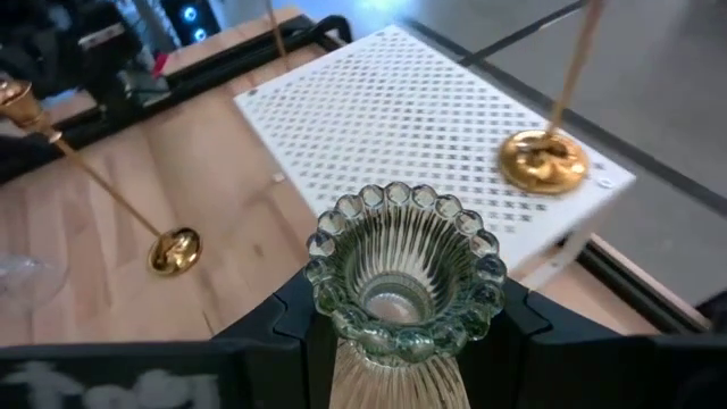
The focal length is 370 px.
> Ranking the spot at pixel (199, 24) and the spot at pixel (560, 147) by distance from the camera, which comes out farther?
The spot at pixel (199, 24)
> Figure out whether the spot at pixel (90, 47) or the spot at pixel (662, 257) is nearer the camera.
The spot at pixel (90, 47)
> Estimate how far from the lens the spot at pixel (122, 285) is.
About 43.6 centimetres
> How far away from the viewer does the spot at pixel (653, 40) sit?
About 190.2 centimetres
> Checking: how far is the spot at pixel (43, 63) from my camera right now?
About 39.2 centimetres
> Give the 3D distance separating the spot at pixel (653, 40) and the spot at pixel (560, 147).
About 227.6 centimetres
